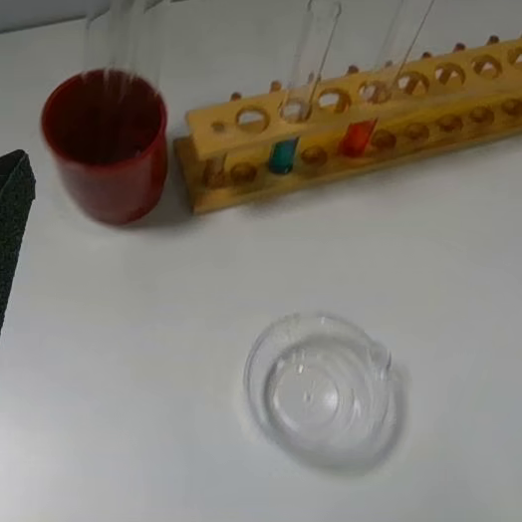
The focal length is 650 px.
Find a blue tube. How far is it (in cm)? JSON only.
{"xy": [287, 138], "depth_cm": 43.1}
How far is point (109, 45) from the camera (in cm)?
57.3
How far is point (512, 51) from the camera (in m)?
0.472
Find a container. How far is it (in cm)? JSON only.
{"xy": [322, 388], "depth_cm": 43.0}
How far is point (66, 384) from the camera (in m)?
0.429
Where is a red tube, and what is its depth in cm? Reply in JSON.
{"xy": [363, 130], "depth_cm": 48.1}
